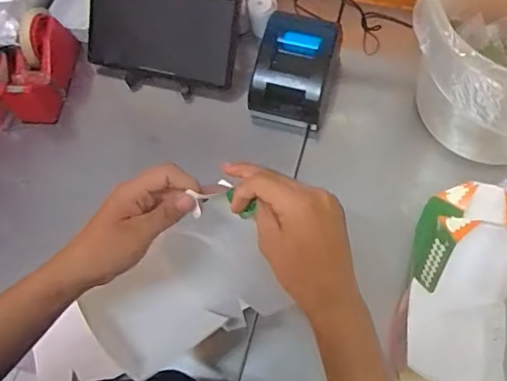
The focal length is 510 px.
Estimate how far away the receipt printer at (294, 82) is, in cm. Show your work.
Edge pixels: (308, 16), (281, 130)
Physical size ≈ 18.1 cm
Size in pixels = √((308 − 281)² + (130 − 16)²) = 117 px
Distance = focal length × physical size ÷ size in pixels = 510 × 18.1 ÷ 117 = 78.9 cm
